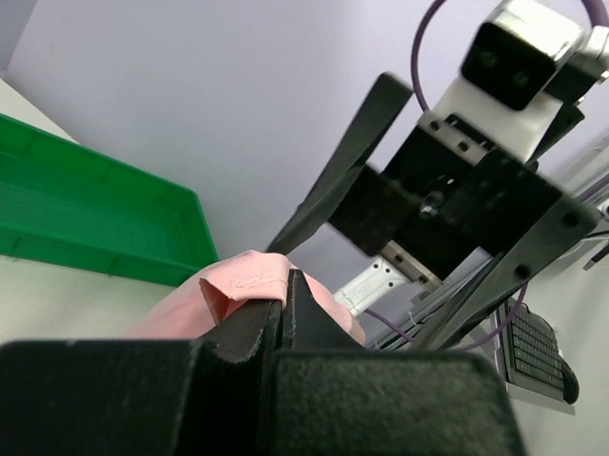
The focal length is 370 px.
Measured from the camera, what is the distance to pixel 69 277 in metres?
0.520

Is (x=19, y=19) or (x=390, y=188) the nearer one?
(x=390, y=188)

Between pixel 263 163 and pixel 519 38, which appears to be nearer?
pixel 519 38

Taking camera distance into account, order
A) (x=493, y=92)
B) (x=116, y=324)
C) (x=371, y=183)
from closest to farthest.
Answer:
1. (x=493, y=92)
2. (x=371, y=183)
3. (x=116, y=324)

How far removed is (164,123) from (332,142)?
35.3 cm

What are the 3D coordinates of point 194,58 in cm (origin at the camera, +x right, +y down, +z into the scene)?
(-21.1, -33.5, 72.0)

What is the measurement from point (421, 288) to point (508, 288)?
70.2 centimetres

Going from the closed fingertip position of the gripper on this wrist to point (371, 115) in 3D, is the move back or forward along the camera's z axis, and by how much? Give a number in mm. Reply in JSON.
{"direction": "forward", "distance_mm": 54}

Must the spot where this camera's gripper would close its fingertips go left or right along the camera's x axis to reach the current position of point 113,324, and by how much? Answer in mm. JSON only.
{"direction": "left", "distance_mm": 260}

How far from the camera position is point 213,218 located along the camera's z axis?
0.836m

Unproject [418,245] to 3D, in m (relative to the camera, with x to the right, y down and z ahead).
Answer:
(0.073, 0.010, 0.235)

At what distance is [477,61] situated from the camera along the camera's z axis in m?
0.187

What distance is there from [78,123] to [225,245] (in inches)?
16.20

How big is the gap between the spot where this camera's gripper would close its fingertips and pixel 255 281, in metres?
0.041

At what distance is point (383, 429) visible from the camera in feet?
0.095

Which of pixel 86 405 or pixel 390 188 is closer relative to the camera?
pixel 86 405

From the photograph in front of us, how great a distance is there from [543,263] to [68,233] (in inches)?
24.54

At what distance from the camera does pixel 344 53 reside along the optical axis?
2.244ft

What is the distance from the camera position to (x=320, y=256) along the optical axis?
2.738 feet

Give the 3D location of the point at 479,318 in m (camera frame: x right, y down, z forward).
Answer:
(0.086, 0.043, 0.180)

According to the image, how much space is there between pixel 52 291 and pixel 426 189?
1.626ft

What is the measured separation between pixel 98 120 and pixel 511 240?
84.2cm

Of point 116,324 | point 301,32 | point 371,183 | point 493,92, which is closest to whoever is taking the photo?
point 493,92

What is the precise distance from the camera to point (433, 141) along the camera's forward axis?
0.700 feet

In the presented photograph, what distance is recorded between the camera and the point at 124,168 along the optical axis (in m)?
0.699

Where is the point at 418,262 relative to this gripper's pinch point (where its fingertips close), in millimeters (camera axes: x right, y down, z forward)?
(79, 3, 87)

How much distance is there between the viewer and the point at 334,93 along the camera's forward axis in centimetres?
71.1
